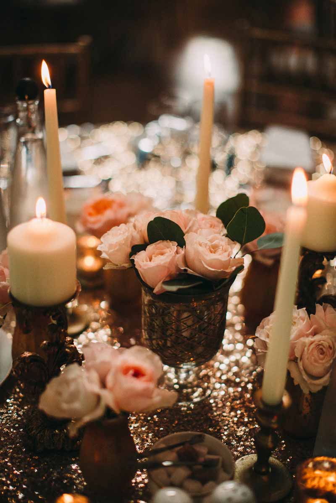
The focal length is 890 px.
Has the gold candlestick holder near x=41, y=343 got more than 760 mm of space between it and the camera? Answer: yep
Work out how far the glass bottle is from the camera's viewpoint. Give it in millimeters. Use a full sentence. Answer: The glass bottle has a depth from the camera of 1259 mm.
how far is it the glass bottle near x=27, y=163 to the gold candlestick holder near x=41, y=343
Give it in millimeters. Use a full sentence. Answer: The distance of the glass bottle near x=27, y=163 from the gold candlestick holder near x=41, y=343 is about 353 mm.
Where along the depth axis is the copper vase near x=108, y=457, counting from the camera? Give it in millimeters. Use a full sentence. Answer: The range from the camera to the copper vase near x=108, y=457 is 872 mm.
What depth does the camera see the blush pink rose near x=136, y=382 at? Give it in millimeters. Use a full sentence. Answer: Relative to the camera, the blush pink rose near x=136, y=382 sits at a depth of 828 mm.
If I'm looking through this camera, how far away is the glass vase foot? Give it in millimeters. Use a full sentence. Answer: The glass vase foot appears at a camera distance of 1080 mm.
